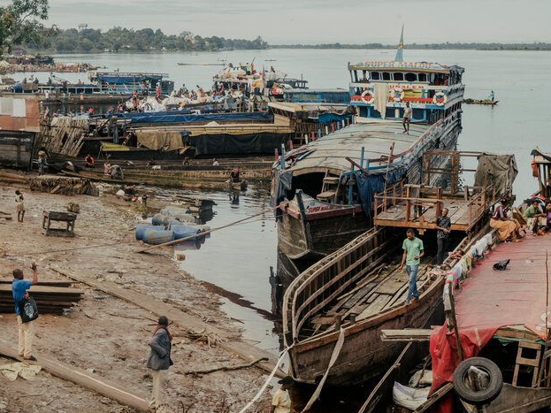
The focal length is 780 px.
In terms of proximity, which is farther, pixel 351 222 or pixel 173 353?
pixel 351 222

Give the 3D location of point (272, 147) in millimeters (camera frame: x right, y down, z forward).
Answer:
(-170, -3656, 48279)

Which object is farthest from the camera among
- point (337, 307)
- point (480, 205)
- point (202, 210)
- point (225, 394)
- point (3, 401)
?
point (202, 210)

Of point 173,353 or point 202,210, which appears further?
point 202,210

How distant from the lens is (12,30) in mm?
38762

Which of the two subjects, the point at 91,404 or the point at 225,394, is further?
the point at 225,394

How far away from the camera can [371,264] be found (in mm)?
21949

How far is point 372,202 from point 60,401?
45.3ft

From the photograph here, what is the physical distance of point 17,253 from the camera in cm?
2202

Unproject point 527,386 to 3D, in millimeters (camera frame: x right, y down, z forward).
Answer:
(4562, 3251, 14421)

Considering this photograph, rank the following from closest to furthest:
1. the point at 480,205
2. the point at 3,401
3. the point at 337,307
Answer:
the point at 3,401
the point at 337,307
the point at 480,205

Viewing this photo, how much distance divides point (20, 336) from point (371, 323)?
274 inches

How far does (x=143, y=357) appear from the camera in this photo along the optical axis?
631 inches

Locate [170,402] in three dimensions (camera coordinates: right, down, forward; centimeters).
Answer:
(-190, 354, 1412)

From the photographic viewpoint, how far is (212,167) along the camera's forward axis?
150ft

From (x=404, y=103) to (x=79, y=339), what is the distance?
74.0 ft

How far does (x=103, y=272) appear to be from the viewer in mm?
22270

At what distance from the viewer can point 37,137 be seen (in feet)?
137

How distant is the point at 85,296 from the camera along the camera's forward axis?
62.7 ft

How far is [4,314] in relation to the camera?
16.3 m

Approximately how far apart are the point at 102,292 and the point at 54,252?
162 inches

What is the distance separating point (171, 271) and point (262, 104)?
137 feet

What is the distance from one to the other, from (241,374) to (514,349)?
17.9ft
